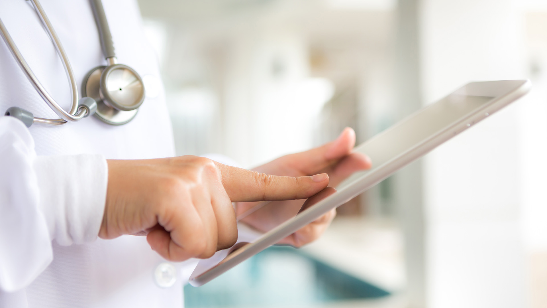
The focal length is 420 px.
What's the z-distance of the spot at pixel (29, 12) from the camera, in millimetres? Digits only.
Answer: 279
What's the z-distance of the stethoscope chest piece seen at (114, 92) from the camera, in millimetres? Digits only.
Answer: 294
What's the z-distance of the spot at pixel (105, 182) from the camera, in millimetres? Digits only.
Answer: 209
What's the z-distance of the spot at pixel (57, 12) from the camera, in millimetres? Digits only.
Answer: 305
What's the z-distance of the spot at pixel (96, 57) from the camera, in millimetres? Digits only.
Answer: 317
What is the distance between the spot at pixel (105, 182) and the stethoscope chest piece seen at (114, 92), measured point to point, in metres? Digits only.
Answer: 0.105
